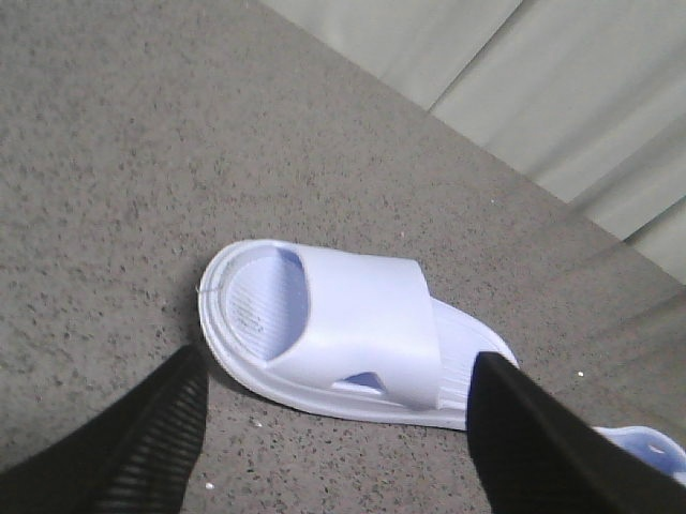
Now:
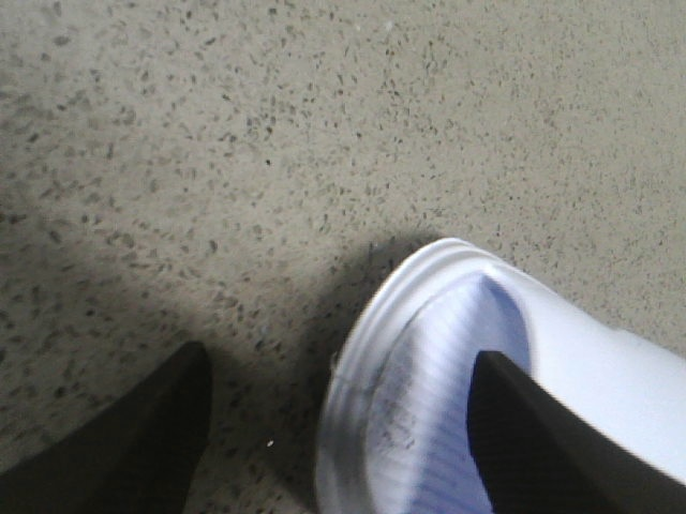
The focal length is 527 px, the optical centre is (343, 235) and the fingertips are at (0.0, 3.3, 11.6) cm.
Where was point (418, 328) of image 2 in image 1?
[247, 275]
